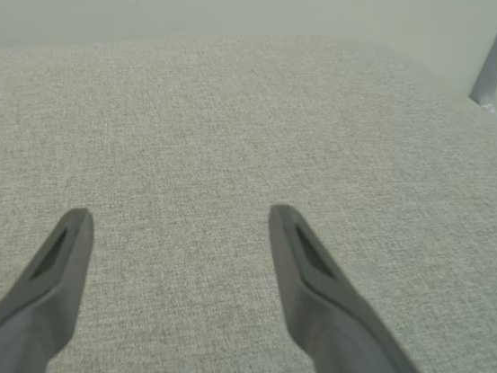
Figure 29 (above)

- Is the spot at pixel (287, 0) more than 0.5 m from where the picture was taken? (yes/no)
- yes
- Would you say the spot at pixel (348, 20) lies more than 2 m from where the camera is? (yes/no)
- no
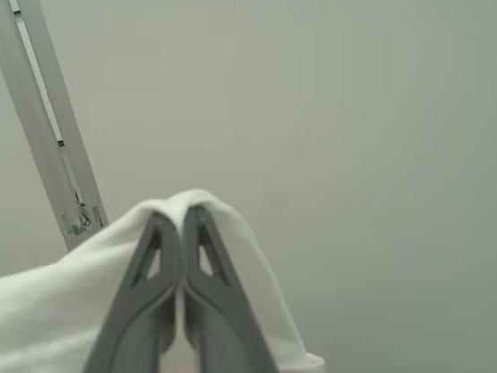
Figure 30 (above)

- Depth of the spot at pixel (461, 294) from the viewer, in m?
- 0.738 m
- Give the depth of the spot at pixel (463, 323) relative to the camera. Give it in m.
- 0.763 m
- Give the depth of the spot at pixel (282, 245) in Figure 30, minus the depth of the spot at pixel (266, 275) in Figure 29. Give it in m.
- 0.488 m
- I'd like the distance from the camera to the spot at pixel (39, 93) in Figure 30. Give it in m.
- 0.576 m
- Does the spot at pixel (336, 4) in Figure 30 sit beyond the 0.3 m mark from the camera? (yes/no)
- yes
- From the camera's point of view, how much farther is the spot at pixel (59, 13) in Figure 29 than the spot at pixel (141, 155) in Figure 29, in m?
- 0.398 m
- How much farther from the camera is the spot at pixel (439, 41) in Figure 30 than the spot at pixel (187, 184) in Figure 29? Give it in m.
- 0.348 m
